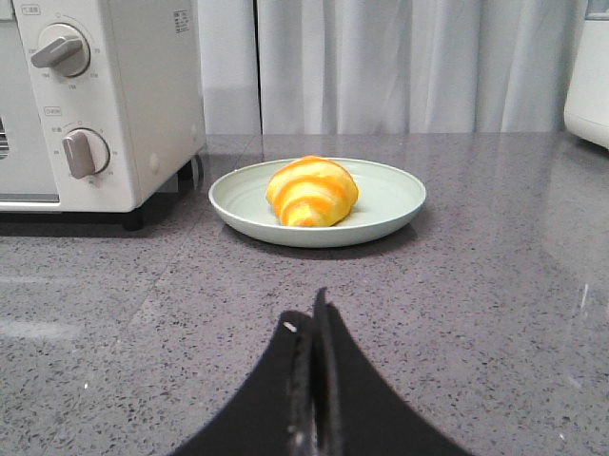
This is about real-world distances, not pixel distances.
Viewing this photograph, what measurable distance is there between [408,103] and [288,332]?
0.693 meters

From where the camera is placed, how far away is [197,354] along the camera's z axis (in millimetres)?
260

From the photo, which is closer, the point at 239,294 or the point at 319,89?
the point at 239,294

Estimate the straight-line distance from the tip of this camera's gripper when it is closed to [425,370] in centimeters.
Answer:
15.1

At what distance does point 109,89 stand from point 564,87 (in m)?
0.661

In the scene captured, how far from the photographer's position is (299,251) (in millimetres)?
375

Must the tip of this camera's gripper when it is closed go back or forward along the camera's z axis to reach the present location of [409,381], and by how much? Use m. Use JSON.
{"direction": "forward", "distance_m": 0.122}

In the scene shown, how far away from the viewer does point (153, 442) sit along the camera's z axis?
208 millimetres

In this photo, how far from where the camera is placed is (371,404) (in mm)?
73

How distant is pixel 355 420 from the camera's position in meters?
0.069

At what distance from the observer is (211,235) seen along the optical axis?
1.335 ft

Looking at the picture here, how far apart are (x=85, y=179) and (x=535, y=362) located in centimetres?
33.7

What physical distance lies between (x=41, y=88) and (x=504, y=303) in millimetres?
358

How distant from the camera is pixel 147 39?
15.64 inches

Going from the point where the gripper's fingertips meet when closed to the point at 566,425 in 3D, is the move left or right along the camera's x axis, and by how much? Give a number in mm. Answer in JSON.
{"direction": "right", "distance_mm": 116}

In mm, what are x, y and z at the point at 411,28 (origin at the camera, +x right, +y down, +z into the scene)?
(162, -279, 694)

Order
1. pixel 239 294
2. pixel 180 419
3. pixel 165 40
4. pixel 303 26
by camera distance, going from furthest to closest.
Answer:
pixel 303 26 > pixel 165 40 > pixel 239 294 > pixel 180 419

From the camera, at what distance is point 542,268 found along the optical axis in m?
0.343

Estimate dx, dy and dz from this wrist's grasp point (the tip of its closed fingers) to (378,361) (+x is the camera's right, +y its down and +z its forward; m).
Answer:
(0.038, 0.046, 0.136)

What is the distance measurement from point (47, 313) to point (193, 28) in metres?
0.352

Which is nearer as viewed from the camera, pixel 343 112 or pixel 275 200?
pixel 275 200

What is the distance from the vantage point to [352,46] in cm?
69.7

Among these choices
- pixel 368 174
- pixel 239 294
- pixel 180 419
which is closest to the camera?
pixel 180 419

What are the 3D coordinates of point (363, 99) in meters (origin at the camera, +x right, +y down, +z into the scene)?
(0.096, -0.185, 0.734)

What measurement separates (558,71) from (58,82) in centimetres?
67.6

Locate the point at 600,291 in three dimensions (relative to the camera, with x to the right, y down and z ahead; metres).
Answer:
(0.198, 0.049, 0.313)

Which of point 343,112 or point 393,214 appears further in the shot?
point 343,112
